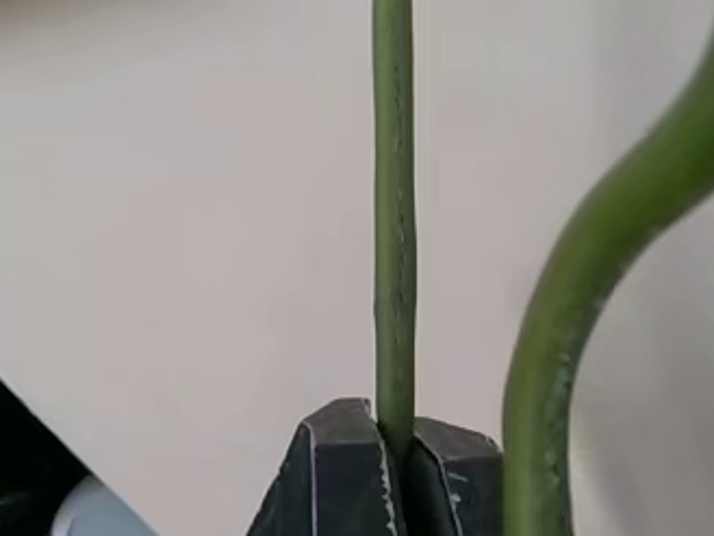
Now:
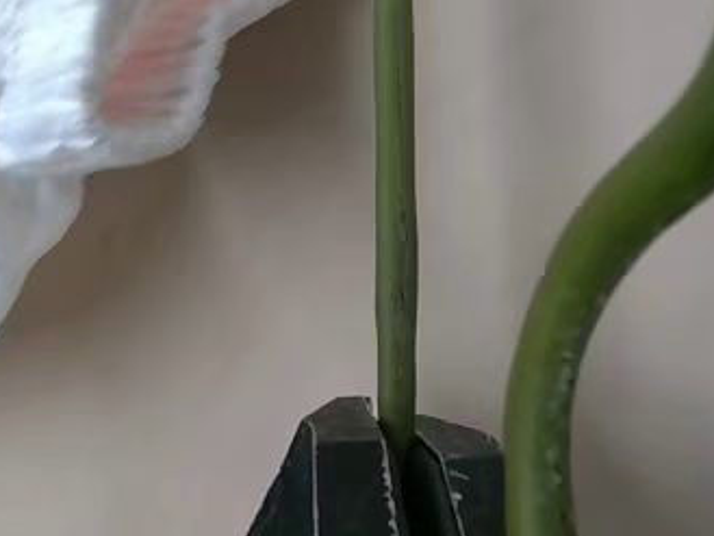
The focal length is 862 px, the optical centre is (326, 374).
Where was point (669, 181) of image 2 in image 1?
on the gripper
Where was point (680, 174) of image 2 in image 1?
on the gripper
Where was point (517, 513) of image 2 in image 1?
on the gripper
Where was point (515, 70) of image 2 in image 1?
out of view
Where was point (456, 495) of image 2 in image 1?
on the gripper
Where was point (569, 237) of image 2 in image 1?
on the gripper
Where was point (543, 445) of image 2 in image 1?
on the gripper
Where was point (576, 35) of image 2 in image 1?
out of view
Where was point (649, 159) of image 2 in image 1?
on the gripper
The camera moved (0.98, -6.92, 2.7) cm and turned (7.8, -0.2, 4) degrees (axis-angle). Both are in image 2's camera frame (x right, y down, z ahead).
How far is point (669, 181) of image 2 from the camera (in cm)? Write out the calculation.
Same point in image 1: it moves with the camera, so can't triangulate
Depth ≈ 5.8 cm
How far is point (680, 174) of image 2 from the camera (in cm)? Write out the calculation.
Same point in image 1: it moves with the camera, so can't triangulate
Depth ≈ 5.8 cm
